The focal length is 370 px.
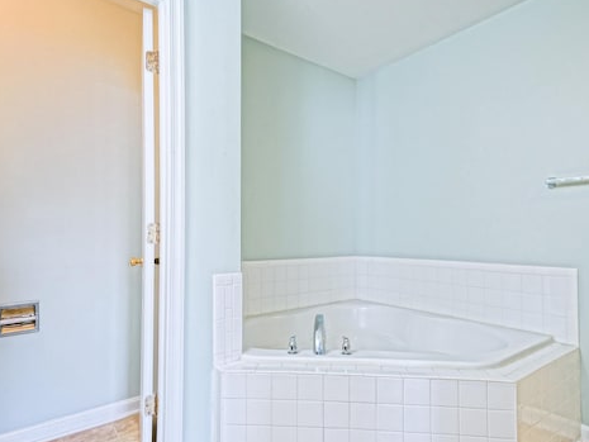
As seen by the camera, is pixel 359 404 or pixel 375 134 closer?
pixel 359 404

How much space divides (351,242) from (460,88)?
1.30 m

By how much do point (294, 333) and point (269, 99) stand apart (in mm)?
1548

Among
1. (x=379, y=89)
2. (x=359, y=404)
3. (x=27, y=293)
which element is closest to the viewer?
(x=359, y=404)

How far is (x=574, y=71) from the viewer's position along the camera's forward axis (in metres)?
1.76

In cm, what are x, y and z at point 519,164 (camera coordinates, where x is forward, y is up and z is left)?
(196, 31, -125)

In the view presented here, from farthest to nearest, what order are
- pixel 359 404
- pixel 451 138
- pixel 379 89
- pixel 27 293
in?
pixel 379 89
pixel 451 138
pixel 27 293
pixel 359 404

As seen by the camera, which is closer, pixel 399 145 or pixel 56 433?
pixel 56 433

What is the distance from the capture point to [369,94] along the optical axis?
2842 mm

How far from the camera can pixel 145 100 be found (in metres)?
1.59

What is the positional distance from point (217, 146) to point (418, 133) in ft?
4.98

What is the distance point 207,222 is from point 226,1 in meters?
0.95

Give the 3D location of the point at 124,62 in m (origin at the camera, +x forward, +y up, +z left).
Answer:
(2.26, 0.93, 0.99)

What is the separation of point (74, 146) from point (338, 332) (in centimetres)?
194

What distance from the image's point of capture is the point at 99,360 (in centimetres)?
211

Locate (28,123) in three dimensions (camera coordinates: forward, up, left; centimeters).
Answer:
(194, 48, 132)

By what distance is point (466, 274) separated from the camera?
216cm

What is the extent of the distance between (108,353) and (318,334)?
1.23 m

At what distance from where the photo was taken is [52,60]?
2026mm

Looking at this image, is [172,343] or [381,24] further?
[381,24]

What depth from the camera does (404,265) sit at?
251 cm

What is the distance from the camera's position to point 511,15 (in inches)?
79.1

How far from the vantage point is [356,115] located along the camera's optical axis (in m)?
2.93
